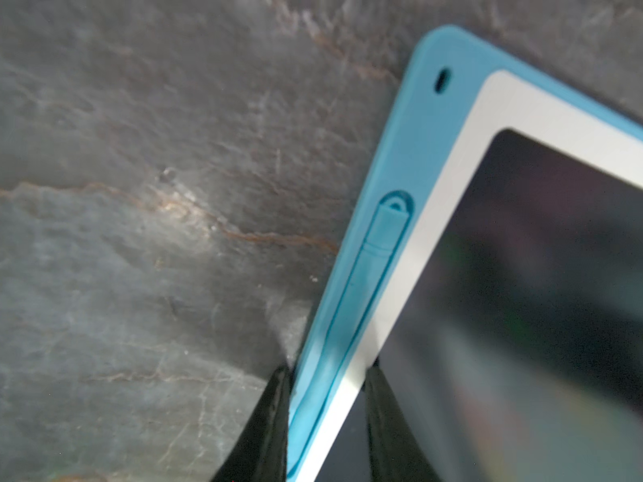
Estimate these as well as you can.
Q: What's the z-distance of the surface at (148, 183) from the camera (centimetres)? Answer in a sentence.
A: Along the camera's viewing axis, the surface at (148, 183) is 6.3 cm out.
Q: I want to know how far the surface at (131, 336) is from the camera. Report lengths in centimetres. Answer in a sentence.
A: The surface at (131, 336) has a depth from the camera of 8.2 cm.
Q: the camera and the surface at (350, 113) more than 10 cm apart? Yes or no?
A: no
